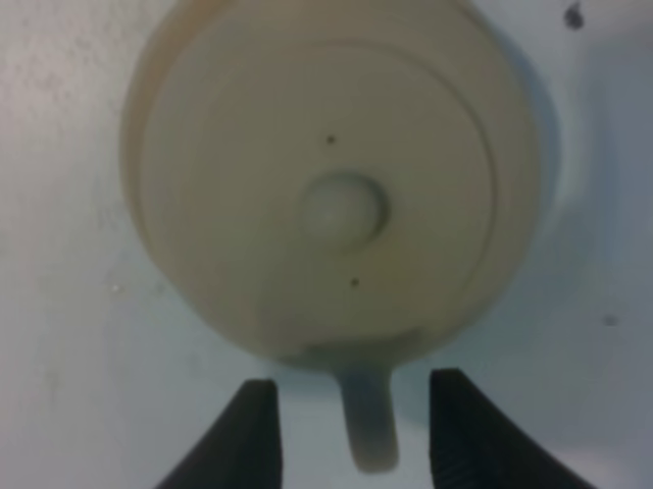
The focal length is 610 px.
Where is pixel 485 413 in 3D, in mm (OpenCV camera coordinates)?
(25, 26, 97)

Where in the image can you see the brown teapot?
[328, 184]

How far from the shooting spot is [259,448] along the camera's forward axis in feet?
0.318

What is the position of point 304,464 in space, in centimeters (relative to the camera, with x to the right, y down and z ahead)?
(-0.6, 6.6, 18.8)

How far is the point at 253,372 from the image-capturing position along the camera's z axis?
18.0 cm

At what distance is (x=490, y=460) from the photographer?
8.5cm

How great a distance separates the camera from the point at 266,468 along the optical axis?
0.104 meters

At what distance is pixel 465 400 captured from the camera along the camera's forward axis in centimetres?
10.1

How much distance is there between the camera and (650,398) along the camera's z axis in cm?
18.8

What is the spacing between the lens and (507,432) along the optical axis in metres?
0.092

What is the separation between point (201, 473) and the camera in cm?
8.5
